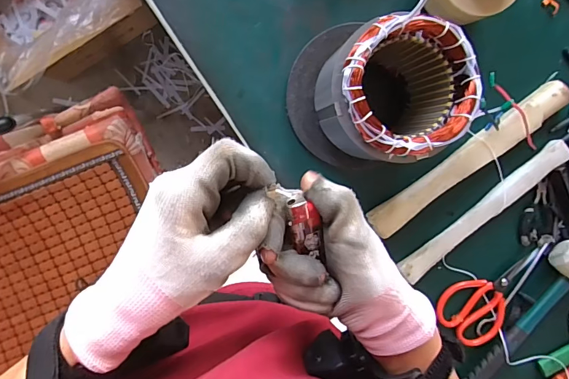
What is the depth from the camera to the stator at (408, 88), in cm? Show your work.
Opposite edges: (314, 88), (482, 88)
Real span across the view ≈ 20.2 cm
Span in pixels = 482 − 314 = 168 px
Focal length ≈ 400 px
Depth = focal length × real span / span in pixels = 400 × 20.2 / 168 = 48.1 cm
